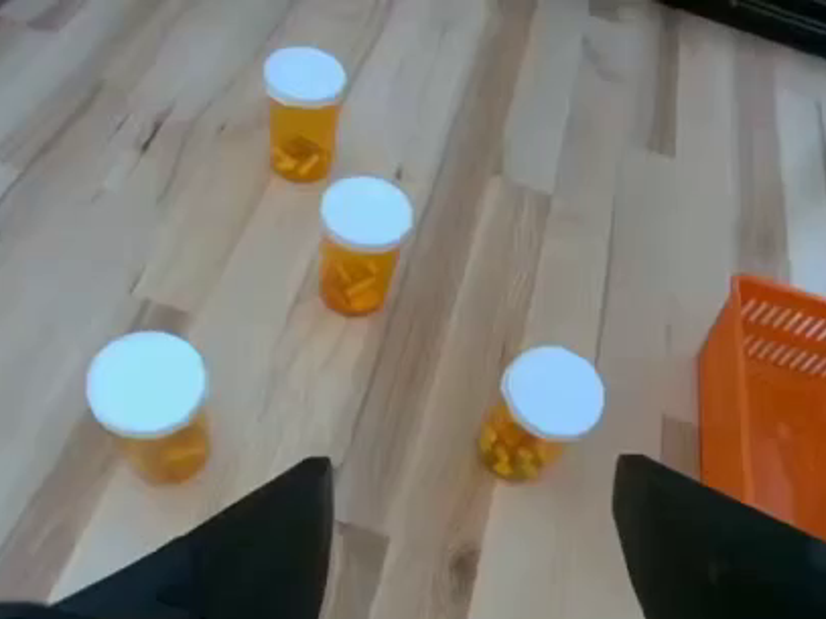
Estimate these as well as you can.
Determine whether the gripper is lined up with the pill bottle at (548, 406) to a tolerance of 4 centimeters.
nope
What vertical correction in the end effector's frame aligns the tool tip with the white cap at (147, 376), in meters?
The TCP, moving up or down in gripper coordinates to center on the white cap at (147, 376), needs to go 0.034 meters down.
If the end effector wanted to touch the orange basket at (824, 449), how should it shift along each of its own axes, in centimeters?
Shift 22.7 centimeters right, 11.9 centimeters down and 25.1 centimeters forward.
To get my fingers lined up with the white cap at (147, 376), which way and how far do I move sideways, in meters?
0.118 meters left, approximately.
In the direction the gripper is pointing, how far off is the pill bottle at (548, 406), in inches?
6.6 inches.
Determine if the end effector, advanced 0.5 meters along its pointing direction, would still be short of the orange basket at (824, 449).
nope
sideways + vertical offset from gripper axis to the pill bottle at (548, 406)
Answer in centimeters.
Aligning the claw with the pill bottle at (548, 406) in the tool frame takes 4.5 centimeters right and 5.7 centimeters down.
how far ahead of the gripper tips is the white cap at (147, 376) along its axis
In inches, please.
Still 5.7 inches.
